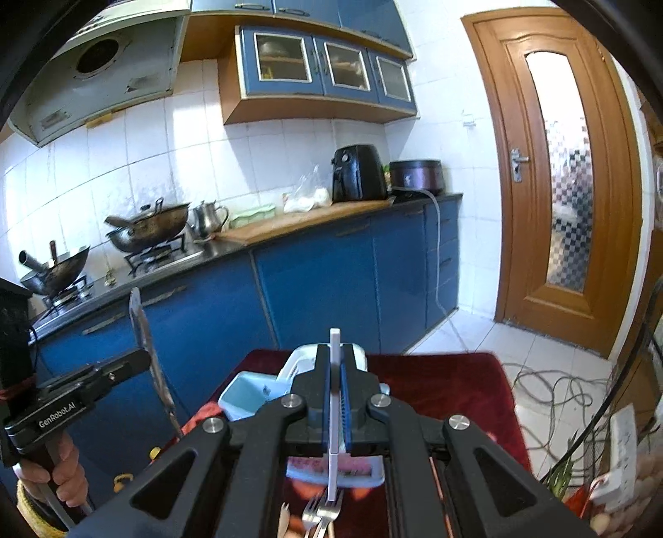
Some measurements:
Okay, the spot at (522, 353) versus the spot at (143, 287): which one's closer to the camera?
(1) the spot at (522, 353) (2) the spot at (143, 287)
2

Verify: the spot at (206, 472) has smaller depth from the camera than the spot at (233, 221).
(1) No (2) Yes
2

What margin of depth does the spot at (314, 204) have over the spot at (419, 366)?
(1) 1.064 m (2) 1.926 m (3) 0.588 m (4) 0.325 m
3

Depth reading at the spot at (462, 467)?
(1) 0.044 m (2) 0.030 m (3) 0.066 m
1

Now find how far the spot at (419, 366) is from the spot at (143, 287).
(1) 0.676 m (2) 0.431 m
1

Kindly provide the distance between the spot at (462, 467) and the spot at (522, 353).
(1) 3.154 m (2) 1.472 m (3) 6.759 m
2

